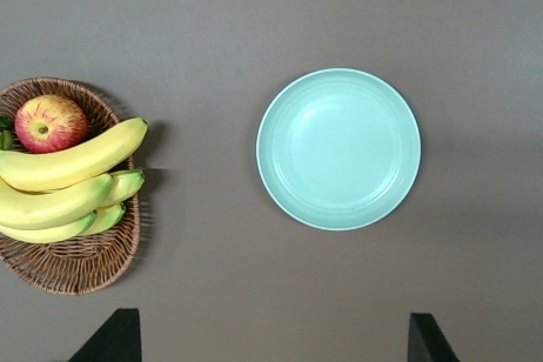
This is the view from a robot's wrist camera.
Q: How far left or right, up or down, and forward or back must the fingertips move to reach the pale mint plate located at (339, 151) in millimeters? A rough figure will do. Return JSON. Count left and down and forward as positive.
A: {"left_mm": -53, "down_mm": -45, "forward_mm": 414}
